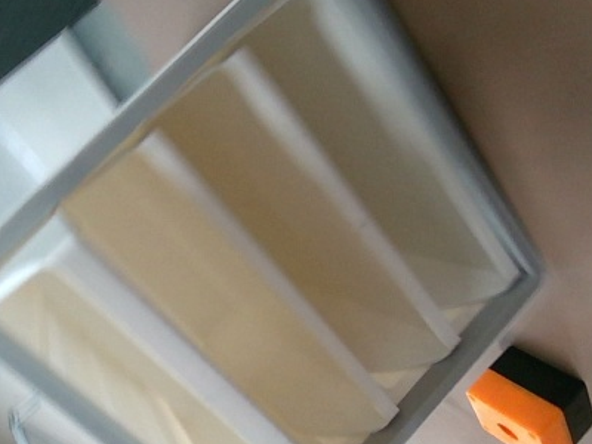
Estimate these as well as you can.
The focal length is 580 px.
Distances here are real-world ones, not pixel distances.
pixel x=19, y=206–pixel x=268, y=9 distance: 17.3cm
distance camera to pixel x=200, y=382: 28.3cm
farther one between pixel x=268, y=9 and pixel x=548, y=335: pixel x=548, y=335
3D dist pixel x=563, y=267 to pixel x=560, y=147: 11.0cm
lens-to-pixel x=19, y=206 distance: 27.4cm
